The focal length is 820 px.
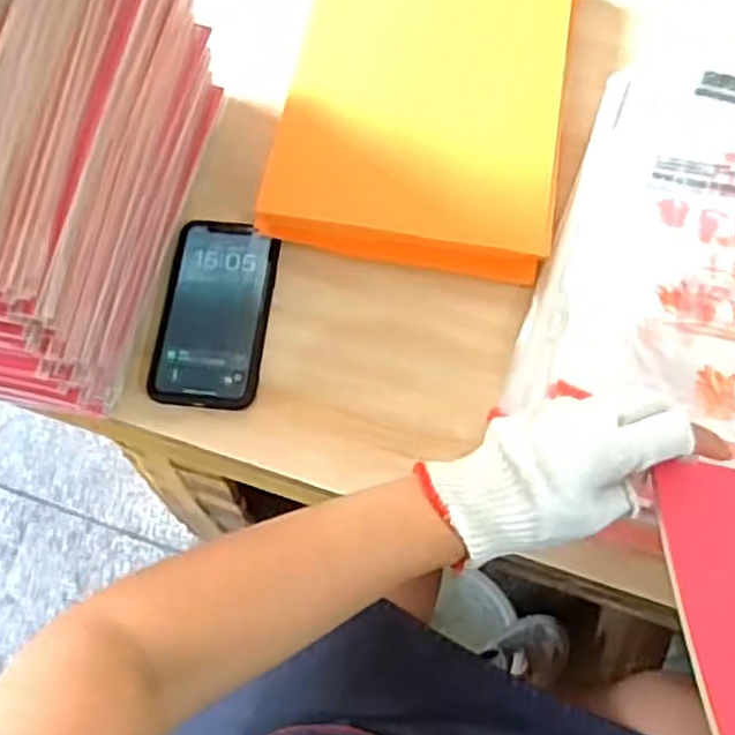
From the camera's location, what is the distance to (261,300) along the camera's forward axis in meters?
0.60

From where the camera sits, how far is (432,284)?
0.63 m

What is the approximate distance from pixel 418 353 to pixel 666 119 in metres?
0.28

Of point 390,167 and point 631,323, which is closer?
point 631,323

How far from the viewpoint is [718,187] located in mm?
650

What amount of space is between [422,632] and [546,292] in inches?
10.53

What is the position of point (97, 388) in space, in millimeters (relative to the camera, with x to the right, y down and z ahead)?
(-173, 13, 522)

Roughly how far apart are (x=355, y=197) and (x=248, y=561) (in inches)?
13.39

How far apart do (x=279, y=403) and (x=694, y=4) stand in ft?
1.65

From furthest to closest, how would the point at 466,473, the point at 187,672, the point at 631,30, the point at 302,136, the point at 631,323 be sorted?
the point at 631,30 → the point at 302,136 → the point at 631,323 → the point at 466,473 → the point at 187,672

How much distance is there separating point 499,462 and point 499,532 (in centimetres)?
3.8

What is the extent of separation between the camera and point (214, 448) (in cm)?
55.7

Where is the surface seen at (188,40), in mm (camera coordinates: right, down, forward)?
(-127, -231, 595)

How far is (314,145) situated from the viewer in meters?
0.64

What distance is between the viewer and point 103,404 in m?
0.54

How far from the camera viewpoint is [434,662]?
0.59 m

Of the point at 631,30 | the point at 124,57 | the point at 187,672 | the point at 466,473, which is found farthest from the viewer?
the point at 631,30

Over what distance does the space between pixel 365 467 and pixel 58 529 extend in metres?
0.96

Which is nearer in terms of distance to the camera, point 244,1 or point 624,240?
point 624,240

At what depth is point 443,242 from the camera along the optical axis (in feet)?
2.10

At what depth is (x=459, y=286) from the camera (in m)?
0.63

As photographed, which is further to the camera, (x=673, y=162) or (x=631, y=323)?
(x=673, y=162)

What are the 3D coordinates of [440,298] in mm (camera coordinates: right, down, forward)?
(54, -51, 624)
